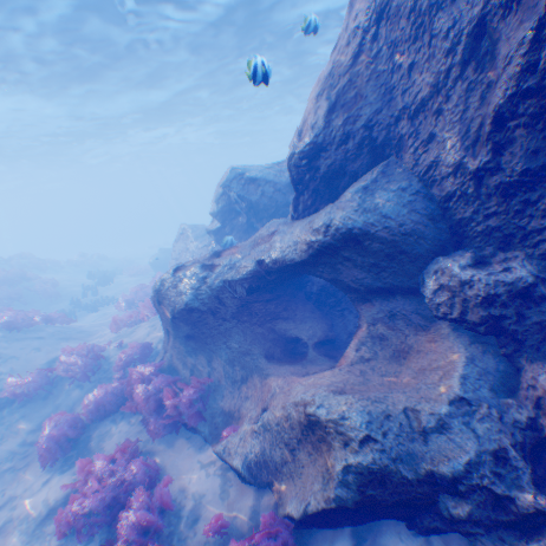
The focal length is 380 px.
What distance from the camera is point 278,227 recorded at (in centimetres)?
878

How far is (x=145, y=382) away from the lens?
29.2 ft

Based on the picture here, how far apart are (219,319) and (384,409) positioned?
4580 mm

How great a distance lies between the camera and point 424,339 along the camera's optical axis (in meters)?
6.21

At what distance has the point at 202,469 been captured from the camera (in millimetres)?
7009

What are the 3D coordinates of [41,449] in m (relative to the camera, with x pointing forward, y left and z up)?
(8.40, 5.51, -4.22)

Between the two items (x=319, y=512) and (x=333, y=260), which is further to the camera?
(x=333, y=260)

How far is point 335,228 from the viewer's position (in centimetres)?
656

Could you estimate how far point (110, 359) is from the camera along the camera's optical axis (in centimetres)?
1192

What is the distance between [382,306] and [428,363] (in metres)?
1.37

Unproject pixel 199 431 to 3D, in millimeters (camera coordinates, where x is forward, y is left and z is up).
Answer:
(7946, 1634, -3522)

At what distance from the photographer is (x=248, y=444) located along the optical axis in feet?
21.7

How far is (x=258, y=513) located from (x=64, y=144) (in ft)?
145

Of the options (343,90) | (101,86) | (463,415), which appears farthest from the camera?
(101,86)

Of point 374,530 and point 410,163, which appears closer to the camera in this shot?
point 374,530

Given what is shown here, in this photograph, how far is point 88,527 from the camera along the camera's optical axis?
6.57 metres

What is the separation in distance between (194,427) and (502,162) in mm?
7309

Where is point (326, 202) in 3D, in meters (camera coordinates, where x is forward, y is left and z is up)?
(8.03, -1.09, 1.40)

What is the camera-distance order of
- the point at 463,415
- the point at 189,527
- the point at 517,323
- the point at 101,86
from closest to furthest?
the point at 463,415 < the point at 517,323 < the point at 189,527 < the point at 101,86

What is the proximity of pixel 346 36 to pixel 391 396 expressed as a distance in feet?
20.4

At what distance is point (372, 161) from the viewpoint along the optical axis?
705cm

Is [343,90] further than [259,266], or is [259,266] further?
[259,266]

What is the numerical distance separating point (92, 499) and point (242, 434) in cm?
304
